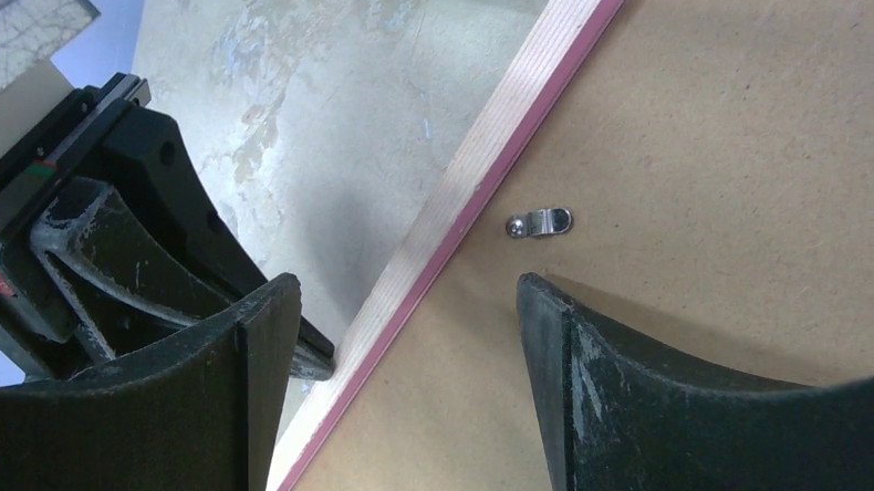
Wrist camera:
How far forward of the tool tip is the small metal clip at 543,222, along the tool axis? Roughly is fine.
2 centimetres.

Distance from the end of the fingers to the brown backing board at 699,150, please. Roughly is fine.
9 centimetres.

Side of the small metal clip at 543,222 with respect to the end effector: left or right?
Right.

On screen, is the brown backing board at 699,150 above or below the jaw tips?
Above.

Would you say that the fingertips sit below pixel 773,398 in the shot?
No.

